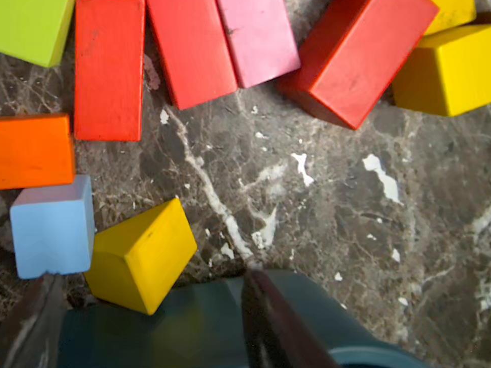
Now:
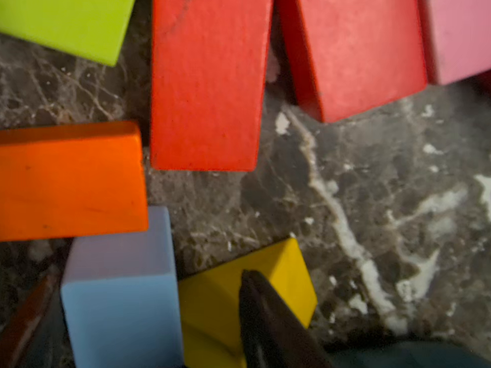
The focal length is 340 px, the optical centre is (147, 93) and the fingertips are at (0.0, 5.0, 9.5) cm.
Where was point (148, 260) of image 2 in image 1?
[69, 196]
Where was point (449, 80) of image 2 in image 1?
[250, 86]
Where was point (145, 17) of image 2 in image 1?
[74, 47]
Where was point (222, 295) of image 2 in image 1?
[126, 240]
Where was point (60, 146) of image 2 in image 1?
[16, 123]
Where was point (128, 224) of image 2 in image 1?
[59, 178]
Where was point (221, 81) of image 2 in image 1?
[117, 83]
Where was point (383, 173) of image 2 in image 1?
[232, 151]
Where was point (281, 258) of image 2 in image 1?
[166, 209]
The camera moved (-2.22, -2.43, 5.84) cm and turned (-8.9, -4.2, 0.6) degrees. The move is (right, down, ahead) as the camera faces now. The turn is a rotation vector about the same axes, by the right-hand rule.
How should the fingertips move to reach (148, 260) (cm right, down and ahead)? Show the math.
Same point in image 1: (69, 196)
Lens distortion: small
With the camera's turn undone = (69, 196) rotated by (8.9, 4.2, -0.6) degrees = (98, 140)
Disparity in y = 140 - 260 = -120 px
Pixels from centre = 140 - 93 = 47 px
Depth = (focal length * move down - pixels from centre * move ahead) / disparity = (340 * (-2.43) - 47 * 5.84) / (-120) = (-826.2 - 274.48) / (-120) = -1100.68 / (-120) = 9.2 cm
Right of the camera: about 0.0 cm
Down from the camera: about 4.2 cm
Offset = (right, down, depth) - fingertips = (0.0, 4.2, 9.2) - (0.0, 5.0, 9.5) = (0.0, -0.8, -0.3) cm
Between the fingers? yes
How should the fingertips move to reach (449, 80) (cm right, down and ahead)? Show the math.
Same point in image 1: (250, 86)
Lens distortion: small
With the camera's turn undone = (250, 86) rotated by (8.9, 4.2, -0.6) degrees = (279, 30)
Disparity in x = 279 - 449 = -170 px
Pixels from centre = 279 - 147 = 132 px
Depth = (focal length * move right - pixels from centre * move ahead) / disparity = (340 * (-2.22) - 132 * 5.84) / (-170) = (-754.8 - 770.88) / (-170) = -1525.68 / (-170) = 9.0 cm
Right of the camera = (x - centre x) * depth / focal length = (449 - 147) * 9.0 / 340 = 8.0 cm
Down from the camera = (y - centre y) * depth / focal length = (80 - 93) * 9.0 / 340 = -0.3 cm
Offset = (right, down, depth) - fingertips = (8.0, -0.3, 9.0) - (0.0, 5.0, 9.5) = (8.0, -5.3, -0.5) cm
Between the fingers? no
